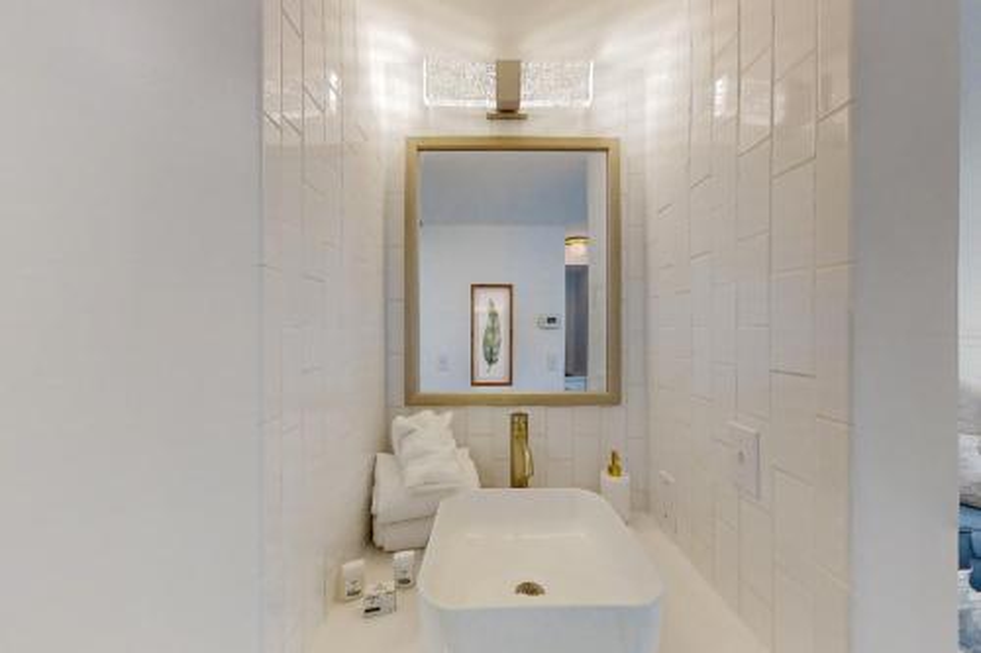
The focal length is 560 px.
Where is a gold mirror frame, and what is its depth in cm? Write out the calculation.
Location: (611, 273)
Edge pixels: (507, 404), (518, 138)
Size in pixels = sqrt((518 - 507)^2 + (404 - 138)^2) = 266 px
True size: about 68.5 cm
Distance from the camera = focal length * true size / size in pixels = 560 * 68.5 / 266 = 144.2 cm
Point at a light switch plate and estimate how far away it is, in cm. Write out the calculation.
Location: (746, 457)
Edge pixels: (740, 424), (750, 497)
Size in pixels = sqrt((750 - 740)^2 + (497 - 424)^2) = 74 px
True size: about 12.4 cm
Distance from the camera = focal length * true size / size in pixels = 560 * 12.4 / 74 = 93.8 cm
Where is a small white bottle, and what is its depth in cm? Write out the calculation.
Location: (617, 487)
Edge pixels: (611, 452), (624, 522)
Size in pixels = sqrt((624 - 611)^2 + (522 - 452)^2) = 71 px
True size: about 17.3 cm
Distance from the camera = focal length * true size / size in pixels = 560 * 17.3 / 71 = 136.5 cm
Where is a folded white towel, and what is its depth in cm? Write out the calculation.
Location: (413, 501)
Edge pixels: (371, 499), (477, 477)
Size in pixels = sqrt((477 - 371)^2 + (499 - 477)^2) = 108 px
True size: about 23.6 cm
Distance from the camera = focal length * true size / size in pixels = 560 * 23.6 / 108 = 122.4 cm
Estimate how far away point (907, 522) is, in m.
0.730
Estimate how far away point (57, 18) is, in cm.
61.2
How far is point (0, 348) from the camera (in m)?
0.576
